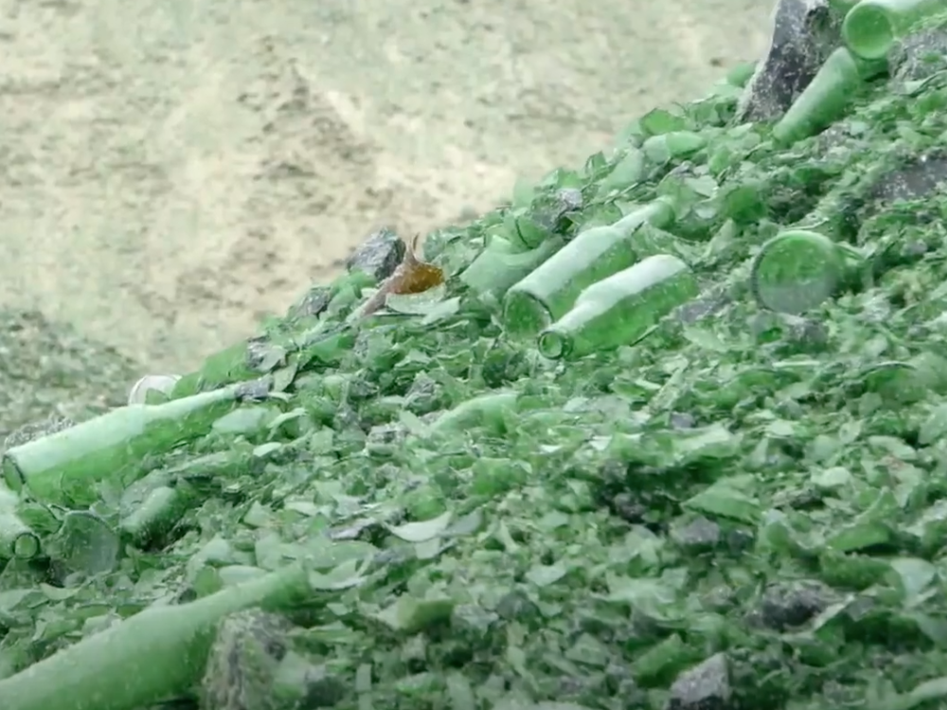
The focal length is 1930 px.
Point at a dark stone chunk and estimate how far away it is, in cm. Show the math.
Pixel: (793, 604)
Edges: (759, 614), (830, 594)
Apparent size = sqrt((830 - 759)**2 + (614 - 594)**2) = 74 px
Real size ~ 6.0 cm
Depth = focal length * real size / apparent size = 1930 * 6.0 / 74 = 156.5 cm
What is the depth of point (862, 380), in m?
1.780
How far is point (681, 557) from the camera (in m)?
1.631
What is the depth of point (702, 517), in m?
1.654
